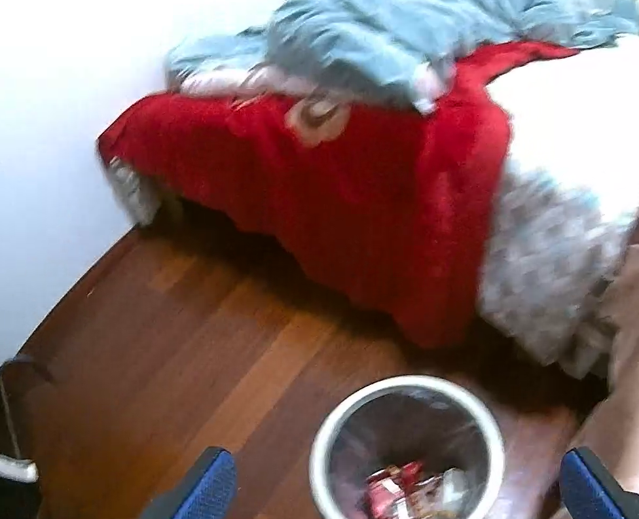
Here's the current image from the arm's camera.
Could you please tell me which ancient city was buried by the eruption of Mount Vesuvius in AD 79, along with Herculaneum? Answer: Pompeii
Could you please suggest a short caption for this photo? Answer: Bedroom with a trash bin beside the bed
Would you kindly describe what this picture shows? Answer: A bed with a red blanket and rumpled light blue bedding stands on a dark wooden floor, with a round, white-rimmed bin holding some trash in front of it.
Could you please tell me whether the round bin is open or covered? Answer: Open, with no lid
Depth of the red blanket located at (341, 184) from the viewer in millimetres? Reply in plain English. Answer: From the viewpoint of this photo, the red blanket located at (341, 184) is 744 mm away.
